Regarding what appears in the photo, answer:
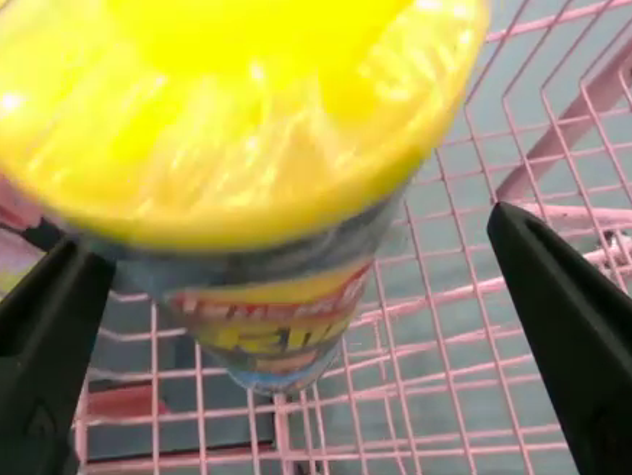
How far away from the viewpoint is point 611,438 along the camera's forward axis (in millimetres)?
84

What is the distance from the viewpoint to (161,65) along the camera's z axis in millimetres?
56

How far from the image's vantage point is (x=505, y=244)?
119 mm

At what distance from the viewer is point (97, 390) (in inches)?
13.82

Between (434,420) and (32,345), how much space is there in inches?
31.45

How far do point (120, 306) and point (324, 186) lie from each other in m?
0.35

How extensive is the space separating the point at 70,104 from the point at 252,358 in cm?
9.5

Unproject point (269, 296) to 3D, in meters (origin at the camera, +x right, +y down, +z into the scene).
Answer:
(-0.009, 0.011, 0.084)

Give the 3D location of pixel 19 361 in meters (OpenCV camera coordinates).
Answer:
(-0.047, 0.020, 0.071)

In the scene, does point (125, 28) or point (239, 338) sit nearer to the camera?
point (125, 28)

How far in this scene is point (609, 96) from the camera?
37.7cm

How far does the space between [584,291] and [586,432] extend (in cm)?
2.5

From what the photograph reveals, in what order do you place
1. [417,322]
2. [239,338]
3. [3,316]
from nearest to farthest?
1. [3,316]
2. [239,338]
3. [417,322]

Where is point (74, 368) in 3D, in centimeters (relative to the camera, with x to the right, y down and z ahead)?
(-4.7, 2.6, 8.9)

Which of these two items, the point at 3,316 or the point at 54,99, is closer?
the point at 54,99

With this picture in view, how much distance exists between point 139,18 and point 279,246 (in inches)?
1.34

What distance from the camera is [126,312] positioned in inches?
14.32

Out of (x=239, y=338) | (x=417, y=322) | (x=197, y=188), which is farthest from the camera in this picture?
(x=417, y=322)

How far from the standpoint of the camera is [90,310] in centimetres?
9.7

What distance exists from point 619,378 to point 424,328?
32.03 inches

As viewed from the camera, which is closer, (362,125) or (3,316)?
(362,125)

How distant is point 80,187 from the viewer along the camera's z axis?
0.05 metres

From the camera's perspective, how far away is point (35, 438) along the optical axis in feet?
0.24
